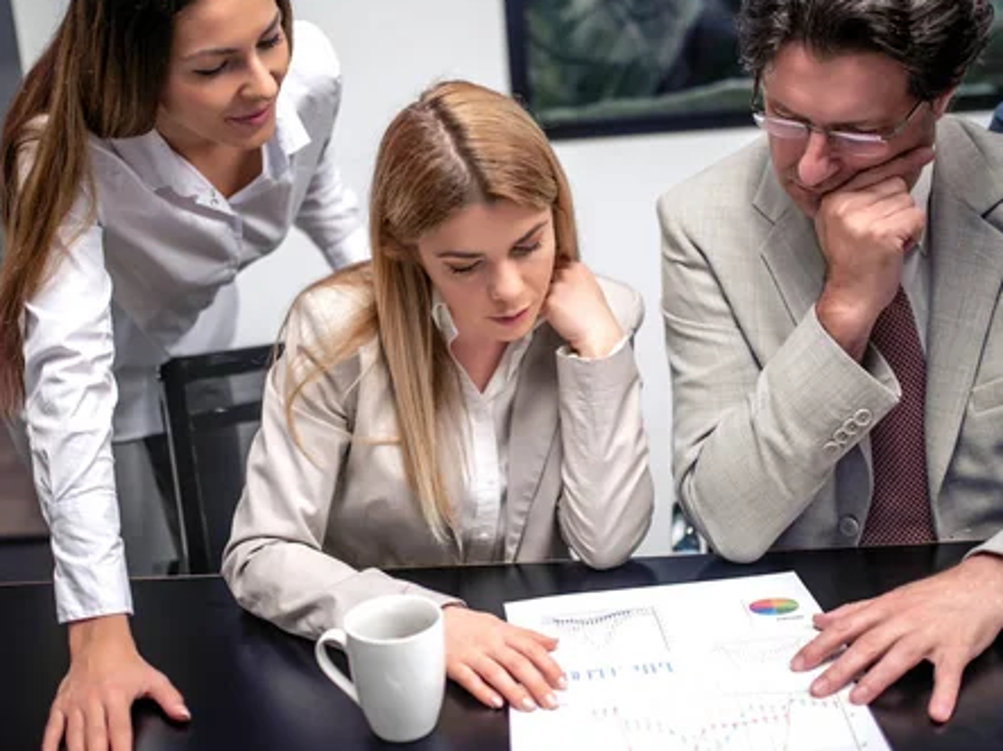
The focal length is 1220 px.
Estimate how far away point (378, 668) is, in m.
1.056
